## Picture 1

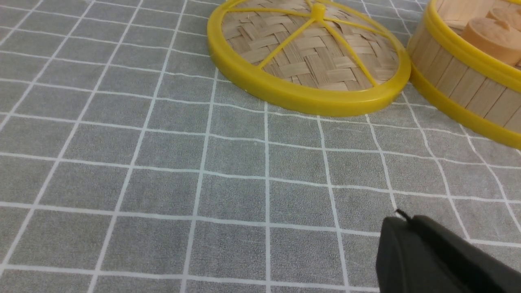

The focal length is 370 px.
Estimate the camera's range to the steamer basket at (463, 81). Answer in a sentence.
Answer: The estimated depth of the steamer basket at (463, 81) from the camera is 0.346 m.
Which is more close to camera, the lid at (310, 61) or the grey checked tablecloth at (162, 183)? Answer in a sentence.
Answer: Of the lid at (310, 61) and the grey checked tablecloth at (162, 183), the one in front from the camera's view is the grey checked tablecloth.
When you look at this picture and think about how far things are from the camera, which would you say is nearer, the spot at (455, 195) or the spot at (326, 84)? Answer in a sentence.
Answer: In the depth comparison of the spot at (455, 195) and the spot at (326, 84), the closer one is the spot at (455, 195).
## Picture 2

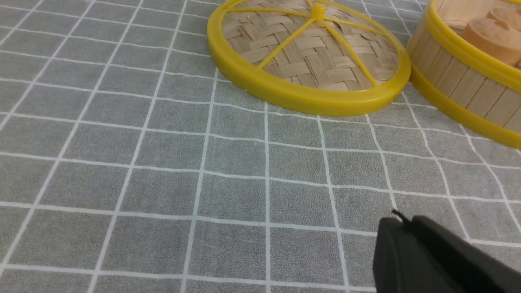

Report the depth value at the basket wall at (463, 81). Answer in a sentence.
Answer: From where the picture was taken, the basket wall at (463, 81) is about 0.346 m away.
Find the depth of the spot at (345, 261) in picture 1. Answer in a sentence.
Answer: The z-distance from the camera to the spot at (345, 261) in picture 1 is 0.235 m.
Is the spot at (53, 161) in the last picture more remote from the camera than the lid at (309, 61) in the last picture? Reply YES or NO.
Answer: NO
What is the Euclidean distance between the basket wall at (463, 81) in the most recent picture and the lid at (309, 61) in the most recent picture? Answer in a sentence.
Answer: The distance of the basket wall at (463, 81) in the most recent picture from the lid at (309, 61) in the most recent picture is about 0.146 m.
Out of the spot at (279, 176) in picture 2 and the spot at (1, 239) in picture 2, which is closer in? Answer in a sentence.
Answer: Between the spot at (279, 176) in picture 2 and the spot at (1, 239) in picture 2, the one closer to the camera is the spot at (1, 239) in picture 2.
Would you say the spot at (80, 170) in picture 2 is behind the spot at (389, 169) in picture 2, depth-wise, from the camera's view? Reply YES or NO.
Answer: NO
